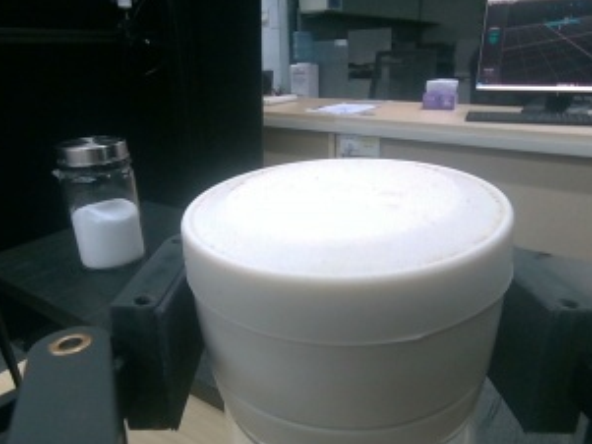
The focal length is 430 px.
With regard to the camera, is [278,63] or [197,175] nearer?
[197,175]

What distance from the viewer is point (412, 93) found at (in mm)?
2792

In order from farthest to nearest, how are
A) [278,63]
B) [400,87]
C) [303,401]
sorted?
[278,63] > [400,87] > [303,401]

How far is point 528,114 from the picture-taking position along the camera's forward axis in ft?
5.247

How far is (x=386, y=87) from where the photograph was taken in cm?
287.2

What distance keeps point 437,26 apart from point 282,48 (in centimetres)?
161.4

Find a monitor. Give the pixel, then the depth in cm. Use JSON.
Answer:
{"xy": [579, 40], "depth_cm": 156.7}

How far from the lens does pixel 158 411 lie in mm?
75

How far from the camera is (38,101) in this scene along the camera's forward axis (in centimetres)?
118.2

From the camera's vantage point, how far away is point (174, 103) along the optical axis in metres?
1.444

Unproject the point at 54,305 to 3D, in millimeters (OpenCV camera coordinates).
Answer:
(-168, 58, 295)

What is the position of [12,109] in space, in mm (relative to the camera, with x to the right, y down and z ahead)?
(-754, -301, 1134)

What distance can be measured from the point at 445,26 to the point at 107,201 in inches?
157.42

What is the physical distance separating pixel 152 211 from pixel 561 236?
4.745 ft

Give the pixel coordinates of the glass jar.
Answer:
(101, 201)

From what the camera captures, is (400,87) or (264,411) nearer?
(264,411)

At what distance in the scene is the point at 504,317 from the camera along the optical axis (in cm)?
8.2

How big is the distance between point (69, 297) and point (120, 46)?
1.253 metres

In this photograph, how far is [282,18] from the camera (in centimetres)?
449.0
